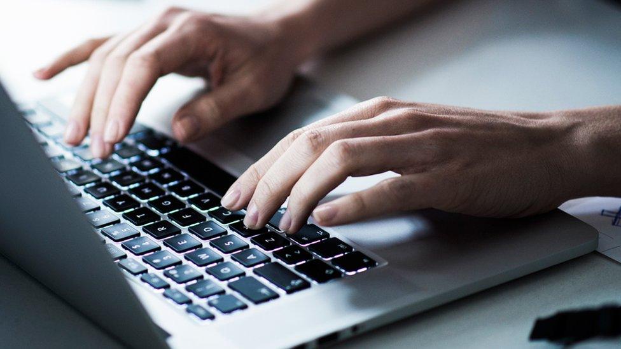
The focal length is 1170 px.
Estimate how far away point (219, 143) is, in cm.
71.1
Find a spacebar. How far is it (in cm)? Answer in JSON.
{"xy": [200, 170], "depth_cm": 66.3}
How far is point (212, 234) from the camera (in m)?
0.581
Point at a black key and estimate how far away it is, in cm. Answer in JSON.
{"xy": [282, 277], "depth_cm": 54.6}
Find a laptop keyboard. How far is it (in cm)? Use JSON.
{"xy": [189, 226], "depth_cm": 59.1}
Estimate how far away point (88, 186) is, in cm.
63.6
